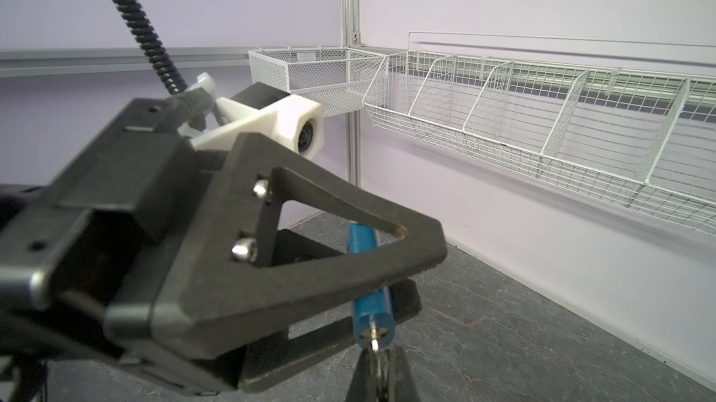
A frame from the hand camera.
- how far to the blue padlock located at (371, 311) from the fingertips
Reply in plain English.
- Straight-line range from the fingertips to the blue padlock located at (371, 311): 1.9 centimetres.
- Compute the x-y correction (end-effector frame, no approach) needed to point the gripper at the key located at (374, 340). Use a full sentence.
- The horizontal and vertical correction to target the key located at (374, 340) is 0.1 centimetres left and 1.0 centimetres up.
